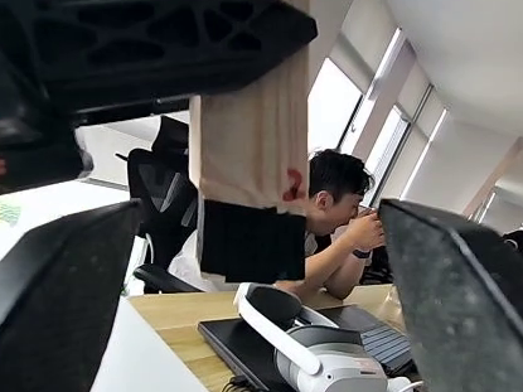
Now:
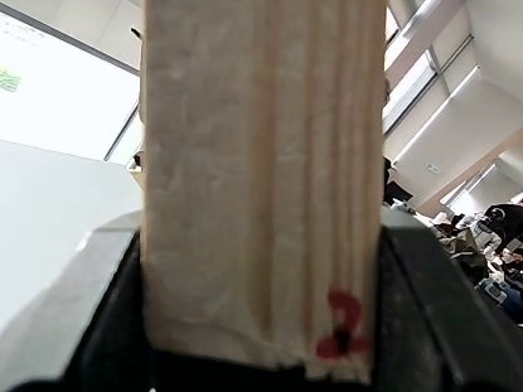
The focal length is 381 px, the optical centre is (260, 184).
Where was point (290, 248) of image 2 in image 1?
moved
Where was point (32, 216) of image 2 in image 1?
hidden
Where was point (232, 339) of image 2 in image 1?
moved
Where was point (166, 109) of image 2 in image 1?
moved
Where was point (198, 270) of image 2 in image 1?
moved
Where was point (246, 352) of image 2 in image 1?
moved
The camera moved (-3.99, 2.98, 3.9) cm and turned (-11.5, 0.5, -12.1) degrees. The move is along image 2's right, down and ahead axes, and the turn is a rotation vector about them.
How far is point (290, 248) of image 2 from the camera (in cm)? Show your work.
Same point in image 1: it moved, so can't triangulate
Depth ≈ 6.6 cm
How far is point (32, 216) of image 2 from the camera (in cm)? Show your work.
Same point in image 1: hidden, so can't triangulate
Depth ≈ 42.9 cm
